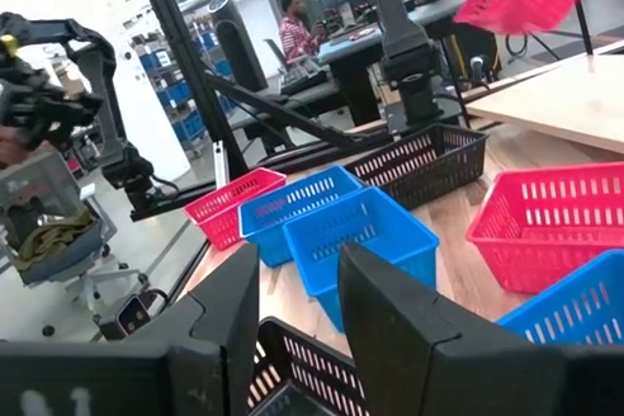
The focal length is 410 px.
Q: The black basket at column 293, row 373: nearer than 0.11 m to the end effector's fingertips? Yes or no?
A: no
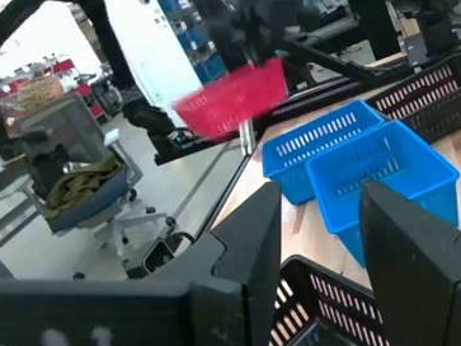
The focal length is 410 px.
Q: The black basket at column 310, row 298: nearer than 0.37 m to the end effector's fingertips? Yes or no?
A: yes
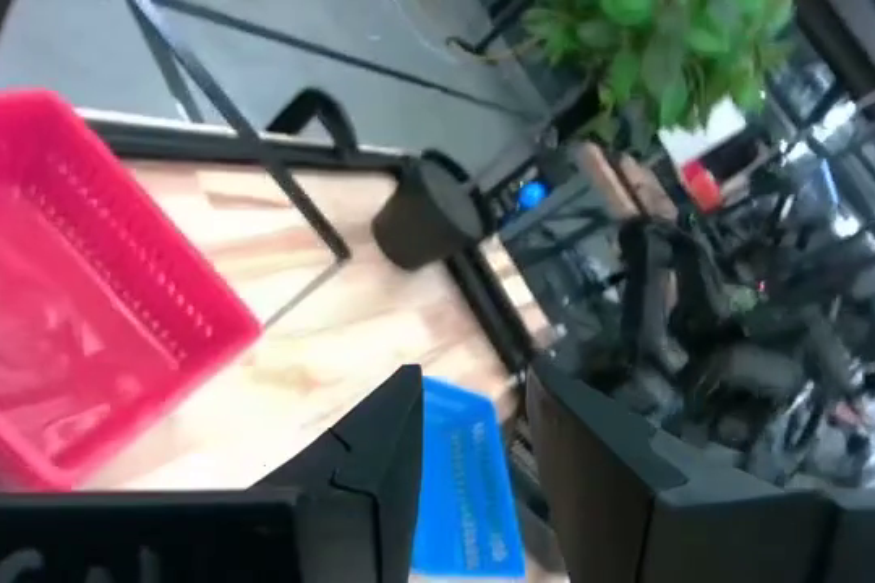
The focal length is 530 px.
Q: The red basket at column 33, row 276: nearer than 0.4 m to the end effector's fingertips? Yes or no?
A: yes
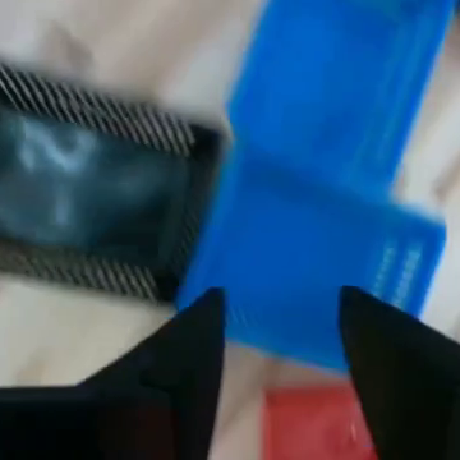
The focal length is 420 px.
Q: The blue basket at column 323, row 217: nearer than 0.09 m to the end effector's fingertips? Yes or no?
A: no
